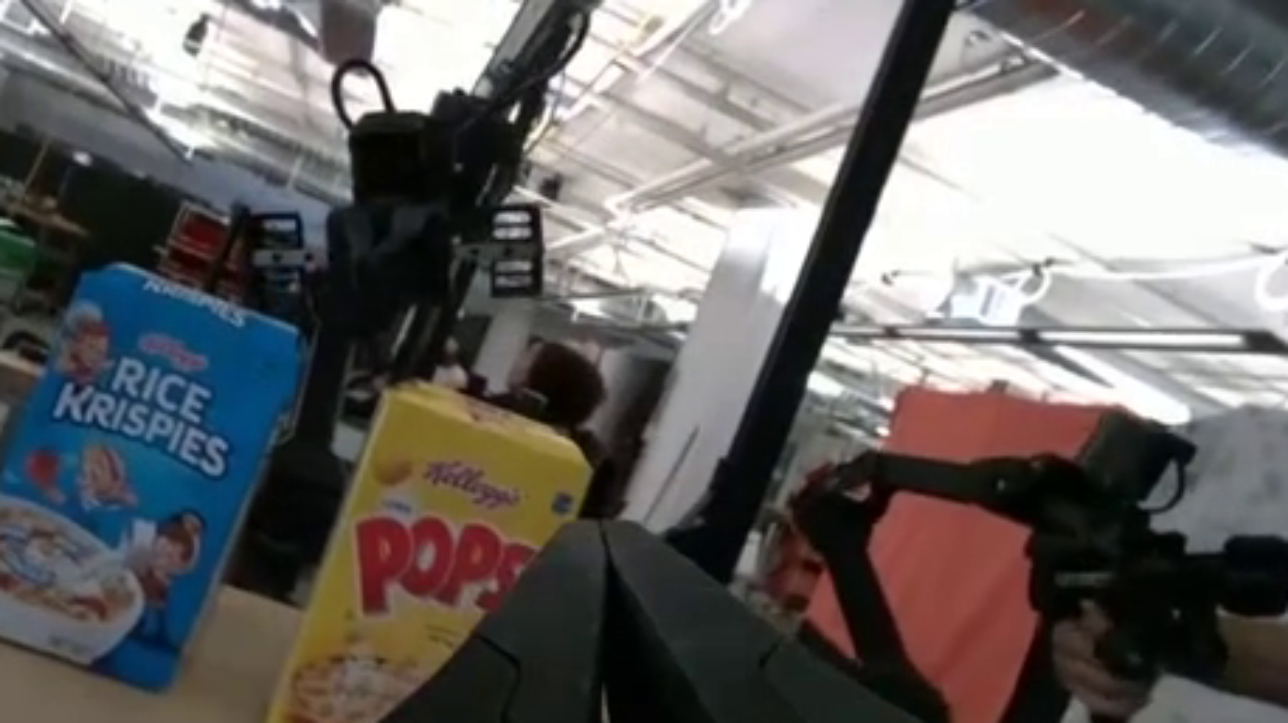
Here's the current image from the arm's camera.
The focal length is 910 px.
If the blue cereal box at (136,454) is the target, which direction of camera turn would worsen the aim, left or right?
Answer: Right.
Does a rightward nudge carry the blue cereal box at (136,454) away from the centre or toward the centre of the image?
Answer: Toward the centre.
